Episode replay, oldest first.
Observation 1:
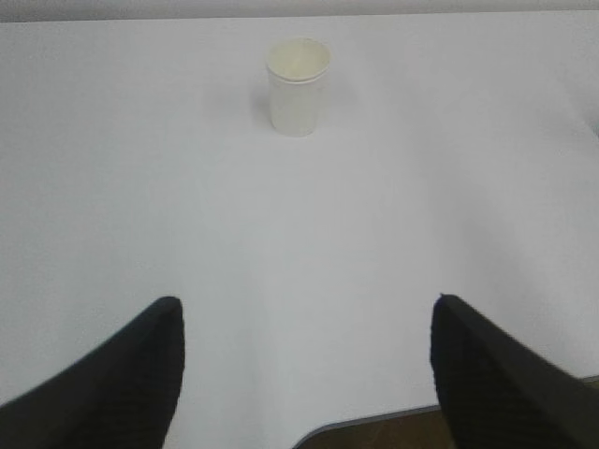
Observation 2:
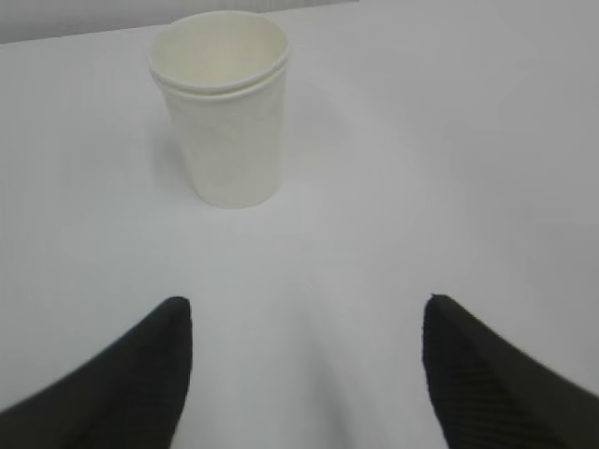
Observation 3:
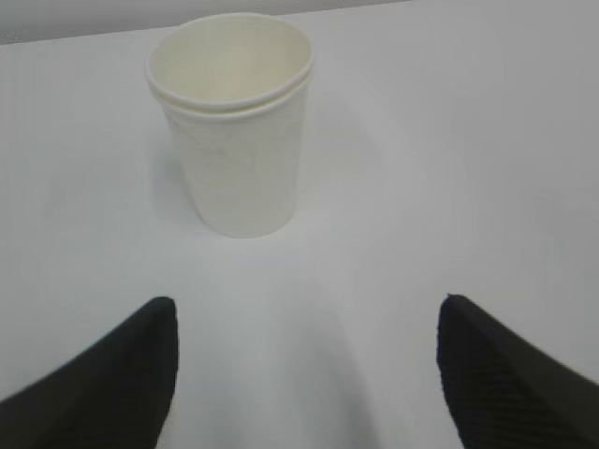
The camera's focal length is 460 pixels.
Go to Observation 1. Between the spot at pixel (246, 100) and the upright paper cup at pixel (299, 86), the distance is eleven centimetres.
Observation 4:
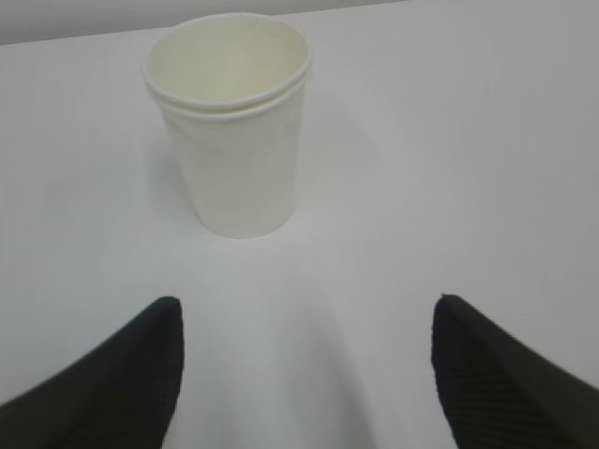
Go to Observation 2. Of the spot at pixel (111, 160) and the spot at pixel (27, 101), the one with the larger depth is the spot at pixel (27, 101).
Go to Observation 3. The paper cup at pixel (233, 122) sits seventeen centimetres from the camera.
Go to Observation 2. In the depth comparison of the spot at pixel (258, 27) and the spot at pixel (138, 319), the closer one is the spot at pixel (138, 319).
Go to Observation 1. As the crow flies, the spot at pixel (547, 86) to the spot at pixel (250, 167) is forty-one centimetres.
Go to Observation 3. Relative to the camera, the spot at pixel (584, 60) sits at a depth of thirty-six centimetres.
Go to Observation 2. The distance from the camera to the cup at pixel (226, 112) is twenty-one centimetres.
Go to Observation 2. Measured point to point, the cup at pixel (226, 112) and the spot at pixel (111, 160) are twelve centimetres apart.
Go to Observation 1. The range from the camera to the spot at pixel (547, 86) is sixty-one centimetres.
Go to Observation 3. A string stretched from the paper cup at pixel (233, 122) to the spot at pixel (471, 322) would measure eleven centimetres.
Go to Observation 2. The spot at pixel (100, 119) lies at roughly thirty-two centimetres from the camera.
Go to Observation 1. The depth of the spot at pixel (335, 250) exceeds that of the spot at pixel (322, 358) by six centimetres.
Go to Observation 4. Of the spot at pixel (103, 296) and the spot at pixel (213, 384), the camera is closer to the spot at pixel (213, 384).
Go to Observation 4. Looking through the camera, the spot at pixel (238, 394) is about eighteen centimetres away.
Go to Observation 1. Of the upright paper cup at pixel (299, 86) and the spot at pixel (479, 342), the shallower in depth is the spot at pixel (479, 342).
